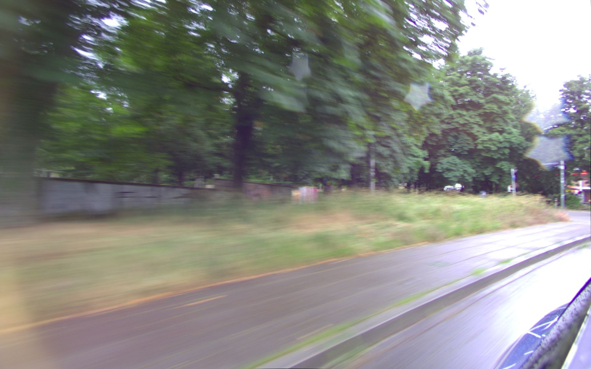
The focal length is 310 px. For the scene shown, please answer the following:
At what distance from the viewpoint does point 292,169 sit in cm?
1069

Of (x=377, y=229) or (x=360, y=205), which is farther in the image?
(x=360, y=205)

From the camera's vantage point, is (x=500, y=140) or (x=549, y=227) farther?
(x=500, y=140)

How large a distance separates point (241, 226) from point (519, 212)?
11.8m

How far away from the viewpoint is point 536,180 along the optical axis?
130 feet

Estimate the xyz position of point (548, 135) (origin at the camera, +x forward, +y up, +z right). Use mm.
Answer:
(31281, 4489, 26251)

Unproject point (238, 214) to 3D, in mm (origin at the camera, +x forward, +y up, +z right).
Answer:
(7209, -754, -1247)

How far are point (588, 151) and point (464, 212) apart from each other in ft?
90.2

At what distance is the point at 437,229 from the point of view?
809 cm

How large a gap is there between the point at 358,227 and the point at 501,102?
1370 inches

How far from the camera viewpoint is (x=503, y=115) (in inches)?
1333

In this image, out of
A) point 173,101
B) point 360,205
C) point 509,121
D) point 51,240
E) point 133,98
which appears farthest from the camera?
point 509,121

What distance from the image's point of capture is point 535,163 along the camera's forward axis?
39.4 metres

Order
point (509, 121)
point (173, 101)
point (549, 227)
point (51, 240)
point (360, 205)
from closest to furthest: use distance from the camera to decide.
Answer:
point (51, 240), point (173, 101), point (360, 205), point (549, 227), point (509, 121)

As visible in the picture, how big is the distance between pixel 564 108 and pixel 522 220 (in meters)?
27.9

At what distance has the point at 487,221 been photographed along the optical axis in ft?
32.6

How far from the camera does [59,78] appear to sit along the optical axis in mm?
4073

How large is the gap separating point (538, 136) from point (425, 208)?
34310 millimetres

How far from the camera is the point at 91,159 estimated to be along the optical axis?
15.1 meters

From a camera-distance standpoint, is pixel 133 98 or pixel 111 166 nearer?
pixel 133 98

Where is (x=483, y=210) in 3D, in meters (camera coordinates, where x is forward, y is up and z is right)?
(11.07, -1.01, 6.94)

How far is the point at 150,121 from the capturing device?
1858 centimetres

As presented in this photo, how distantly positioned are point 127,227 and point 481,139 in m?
35.7
